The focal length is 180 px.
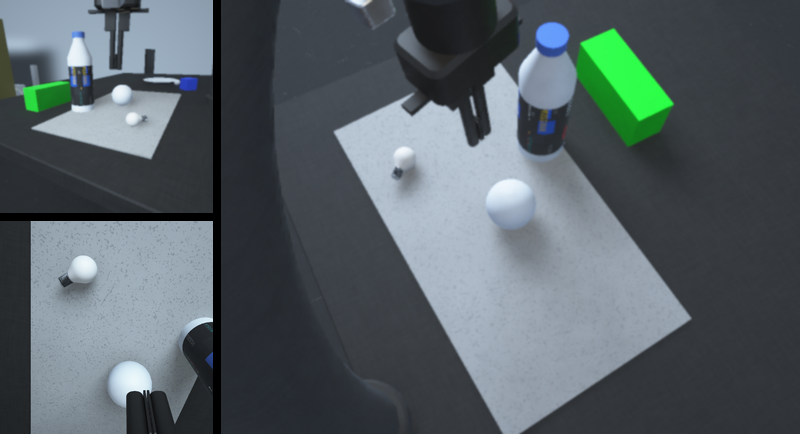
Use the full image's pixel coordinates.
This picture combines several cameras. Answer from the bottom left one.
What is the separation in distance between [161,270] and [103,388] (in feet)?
0.597

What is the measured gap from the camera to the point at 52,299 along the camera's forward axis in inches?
8.29

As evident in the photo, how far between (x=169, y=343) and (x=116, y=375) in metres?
0.083

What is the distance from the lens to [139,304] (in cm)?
20.8

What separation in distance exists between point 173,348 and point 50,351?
164 millimetres

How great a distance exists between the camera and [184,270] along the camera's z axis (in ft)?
0.625

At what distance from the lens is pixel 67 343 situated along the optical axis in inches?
9.22

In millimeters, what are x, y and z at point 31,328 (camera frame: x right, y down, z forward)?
(-92, 1, 227)

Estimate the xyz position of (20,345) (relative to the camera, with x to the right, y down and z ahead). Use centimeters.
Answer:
(-11.2, 2.3, 24.0)

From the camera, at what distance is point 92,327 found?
22.3cm

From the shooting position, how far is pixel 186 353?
20.2 centimetres

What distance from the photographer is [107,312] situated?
21.4 centimetres

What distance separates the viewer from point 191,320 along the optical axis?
0.215 metres

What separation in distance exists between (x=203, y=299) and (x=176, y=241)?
0.075 meters

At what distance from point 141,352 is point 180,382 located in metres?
0.082

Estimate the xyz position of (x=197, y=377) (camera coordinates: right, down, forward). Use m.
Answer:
(0.133, 0.074, 0.251)

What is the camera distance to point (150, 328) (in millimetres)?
221

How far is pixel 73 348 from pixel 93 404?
10.3 centimetres
